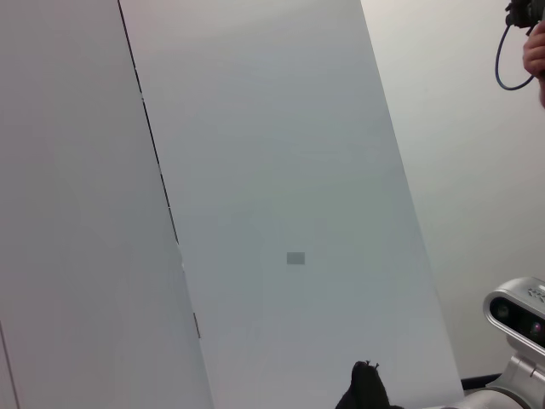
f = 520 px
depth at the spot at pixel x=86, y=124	0.75 meters.
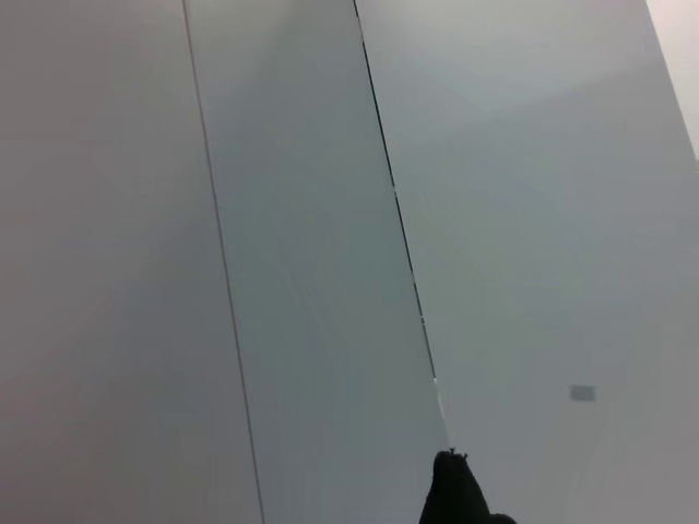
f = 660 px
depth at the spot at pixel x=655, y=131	0.85 meters.
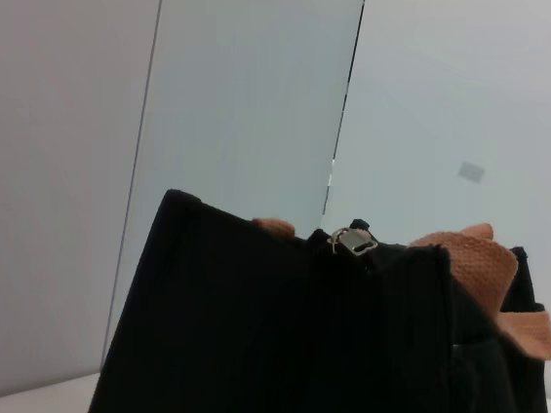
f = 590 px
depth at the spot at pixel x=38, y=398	0.50 meters.
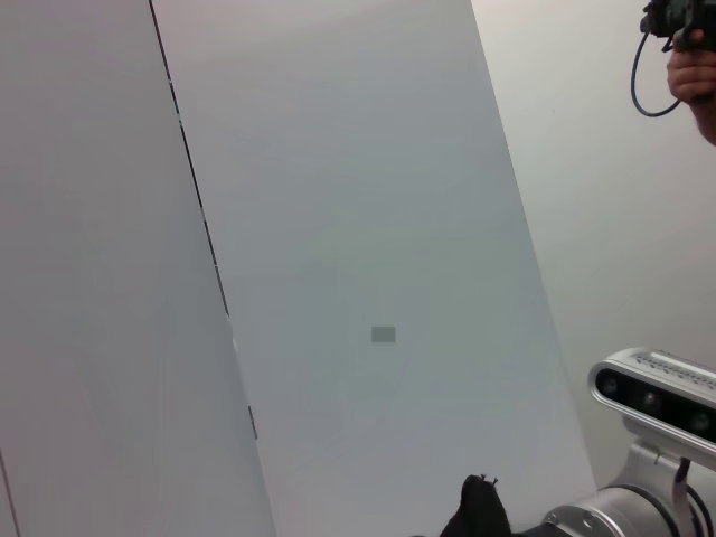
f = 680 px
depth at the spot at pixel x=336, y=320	0.87 meters.
